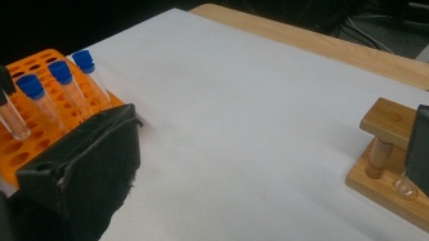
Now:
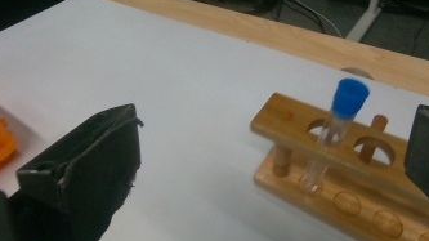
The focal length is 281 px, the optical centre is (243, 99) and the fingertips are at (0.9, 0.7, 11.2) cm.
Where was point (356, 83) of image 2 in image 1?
out of view
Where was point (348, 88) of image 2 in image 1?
out of view
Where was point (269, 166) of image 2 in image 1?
[362, 168]
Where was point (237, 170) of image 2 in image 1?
[328, 170]
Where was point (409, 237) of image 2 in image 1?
out of view
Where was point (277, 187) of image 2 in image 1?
[370, 187]
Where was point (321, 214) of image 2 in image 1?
[416, 218]
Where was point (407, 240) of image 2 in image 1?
out of view
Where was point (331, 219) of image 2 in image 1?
[428, 223]
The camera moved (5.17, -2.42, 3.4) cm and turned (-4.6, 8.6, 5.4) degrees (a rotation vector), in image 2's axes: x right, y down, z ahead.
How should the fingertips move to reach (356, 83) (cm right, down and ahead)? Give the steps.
Match in image 1: out of view, so can't triangulate
Estimated depth ~ 14.9 cm
Right of the camera = (x - centre x) * depth / focal length = (356 - 243) * 14.9 / 281 = 6.0 cm
Down from the camera = (y - centre y) * depth / focal length = (83 - 99) * 14.9 / 281 = -0.8 cm
Offset = (right, down, depth) - fingertips = (6.0, -0.8, 14.9) - (0.9, 0.7, 11.2) = (5.1, -1.5, 3.7) cm
Between the fingers? no
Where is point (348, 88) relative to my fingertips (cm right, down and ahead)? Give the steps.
Match in image 1: out of view, so can't triangulate
Estimated depth ~ 14.6 cm
Right of the camera = (x - centre x) * depth / focal length = (348 - 243) * 14.6 / 281 = 5.5 cm
Down from the camera = (y - centre y) * depth / focal length = (88 - 99) * 14.6 / 281 = -0.6 cm
Offset = (right, down, depth) - fingertips = (5.5, -0.6, 14.6) - (0.9, 0.7, 11.2) = (4.6, -1.3, 3.4) cm
Between the fingers? no
